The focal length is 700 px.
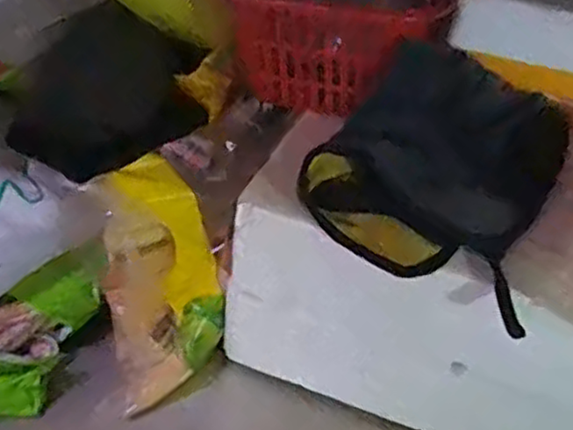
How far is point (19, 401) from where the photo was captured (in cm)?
50.9

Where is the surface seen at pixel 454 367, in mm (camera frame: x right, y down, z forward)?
(115, 105, 479)

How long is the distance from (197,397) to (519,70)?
1.127 feet

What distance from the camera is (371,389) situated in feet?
1.700

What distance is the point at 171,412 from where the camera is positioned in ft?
1.790

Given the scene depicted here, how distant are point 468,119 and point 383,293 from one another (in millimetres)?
138

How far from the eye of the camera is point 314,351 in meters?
0.520

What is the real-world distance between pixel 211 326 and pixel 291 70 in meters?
0.203

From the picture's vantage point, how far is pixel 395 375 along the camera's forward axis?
0.504 metres

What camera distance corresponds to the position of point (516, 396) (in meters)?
0.463

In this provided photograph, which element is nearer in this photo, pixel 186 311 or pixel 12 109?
pixel 186 311

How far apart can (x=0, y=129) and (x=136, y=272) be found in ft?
0.791

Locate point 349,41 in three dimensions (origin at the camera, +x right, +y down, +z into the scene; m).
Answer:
(0.046, -0.126, 0.508)

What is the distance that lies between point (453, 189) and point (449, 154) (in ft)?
0.117

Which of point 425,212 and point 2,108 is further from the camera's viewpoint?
point 2,108

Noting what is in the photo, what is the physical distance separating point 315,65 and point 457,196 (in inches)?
5.86

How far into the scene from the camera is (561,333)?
0.417 meters

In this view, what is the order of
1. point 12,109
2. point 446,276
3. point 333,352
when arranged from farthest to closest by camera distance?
point 12,109 → point 333,352 → point 446,276

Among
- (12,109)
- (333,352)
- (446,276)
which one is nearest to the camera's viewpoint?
(446,276)

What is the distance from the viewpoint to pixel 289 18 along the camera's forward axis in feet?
1.685

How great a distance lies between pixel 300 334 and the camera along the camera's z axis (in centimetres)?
51.3

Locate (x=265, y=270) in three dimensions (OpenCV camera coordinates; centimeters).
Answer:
(-1.5, 3.9, 49.5)

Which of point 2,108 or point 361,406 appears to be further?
point 2,108
